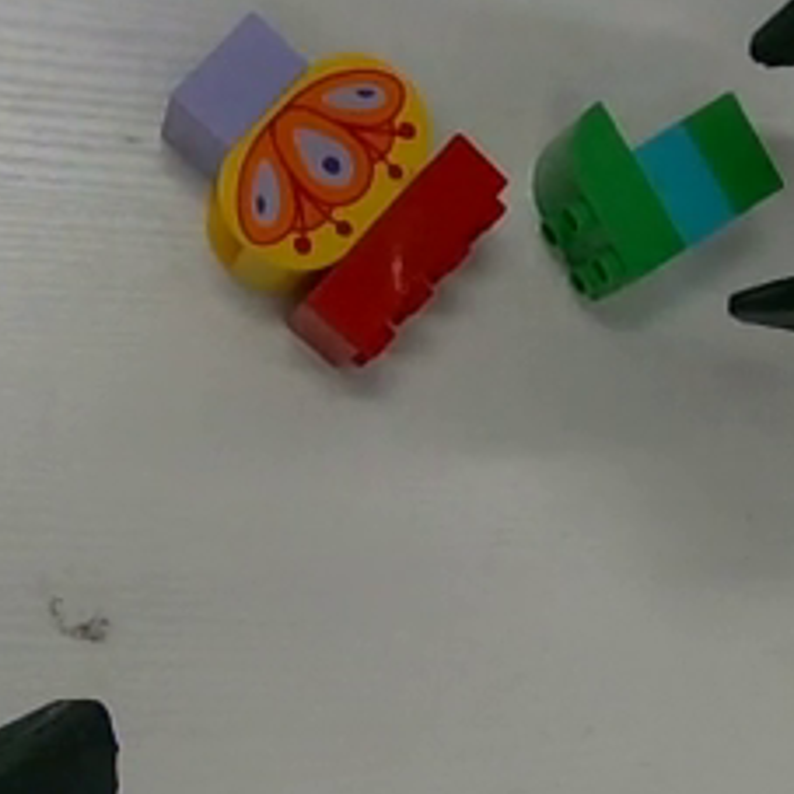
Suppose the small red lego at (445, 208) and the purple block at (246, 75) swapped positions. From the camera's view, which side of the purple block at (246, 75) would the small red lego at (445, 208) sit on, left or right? Left.
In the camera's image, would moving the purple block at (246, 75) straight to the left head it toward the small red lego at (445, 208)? No.
